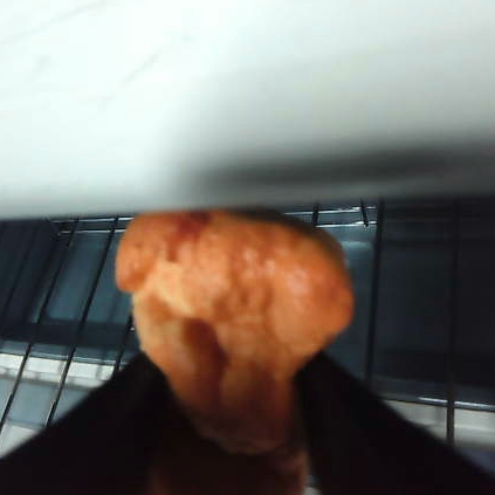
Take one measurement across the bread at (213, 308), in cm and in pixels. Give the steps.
Real size ≈ 4.1 cm
Endpoints: (117, 259), (309, 358)
Size in pixels = √((309 − 117)² + (358 − 259)²) = 216 px
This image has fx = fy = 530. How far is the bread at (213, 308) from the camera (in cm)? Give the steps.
Distance = focal length × real size ÷ size in pixels = 530 × 4.1 ÷ 216 = 10.1 cm
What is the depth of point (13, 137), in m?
0.074
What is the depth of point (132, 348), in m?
0.253
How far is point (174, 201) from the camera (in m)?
0.075
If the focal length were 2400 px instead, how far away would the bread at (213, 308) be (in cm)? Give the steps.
Distance = focal length × real size ÷ size in pixels = 2400 × 4.1 ÷ 216 = 45.6 cm
